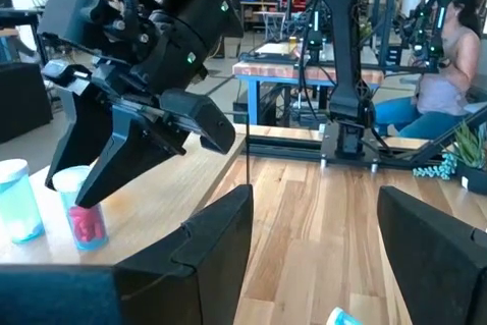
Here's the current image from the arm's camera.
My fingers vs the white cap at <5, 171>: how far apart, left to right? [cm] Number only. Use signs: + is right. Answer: -21.6
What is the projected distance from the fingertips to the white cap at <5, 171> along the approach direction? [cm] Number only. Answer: 11.7
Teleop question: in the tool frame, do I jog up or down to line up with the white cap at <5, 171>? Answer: down
